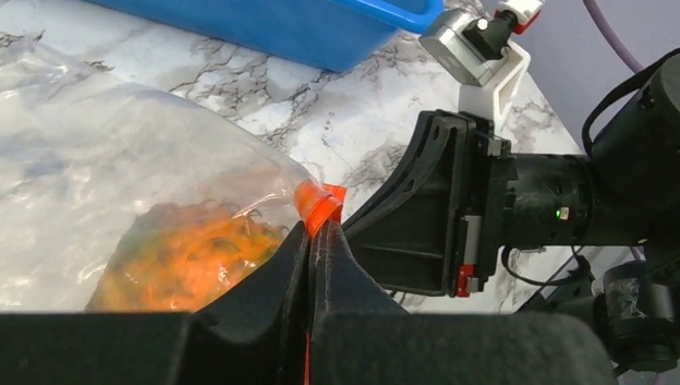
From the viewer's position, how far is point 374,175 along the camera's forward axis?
1.577ft

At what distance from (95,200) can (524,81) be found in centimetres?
58.9

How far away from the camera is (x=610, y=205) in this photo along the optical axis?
26.4cm

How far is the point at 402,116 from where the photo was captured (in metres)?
0.533

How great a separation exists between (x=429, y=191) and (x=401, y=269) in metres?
0.051

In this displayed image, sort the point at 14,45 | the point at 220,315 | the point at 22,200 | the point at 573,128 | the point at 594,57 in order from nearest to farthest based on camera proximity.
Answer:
the point at 220,315, the point at 22,200, the point at 14,45, the point at 594,57, the point at 573,128

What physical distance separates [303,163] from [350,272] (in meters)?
0.350

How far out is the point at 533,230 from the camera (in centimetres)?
26.7

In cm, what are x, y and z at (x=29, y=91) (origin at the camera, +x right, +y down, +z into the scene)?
(-23.5, -7.7, 35.0)

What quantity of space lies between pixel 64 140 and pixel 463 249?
296mm

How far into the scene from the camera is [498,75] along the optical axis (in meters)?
0.255

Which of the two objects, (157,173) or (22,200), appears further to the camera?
(157,173)

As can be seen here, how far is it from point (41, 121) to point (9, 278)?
0.117 meters

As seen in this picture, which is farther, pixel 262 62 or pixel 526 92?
pixel 526 92

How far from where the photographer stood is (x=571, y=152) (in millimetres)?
671

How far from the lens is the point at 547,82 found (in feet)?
2.343

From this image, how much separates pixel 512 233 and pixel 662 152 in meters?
0.083

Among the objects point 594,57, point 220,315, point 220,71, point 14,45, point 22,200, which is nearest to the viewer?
point 220,315

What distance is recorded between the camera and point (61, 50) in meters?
0.373

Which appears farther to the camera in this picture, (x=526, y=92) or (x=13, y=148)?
(x=526, y=92)

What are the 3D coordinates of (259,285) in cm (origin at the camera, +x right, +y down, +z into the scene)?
(-1.6, 1.8, 9.3)

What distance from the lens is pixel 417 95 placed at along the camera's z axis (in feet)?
1.837

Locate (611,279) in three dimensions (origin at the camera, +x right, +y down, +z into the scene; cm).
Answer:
(24.8, 7.9, 43.3)
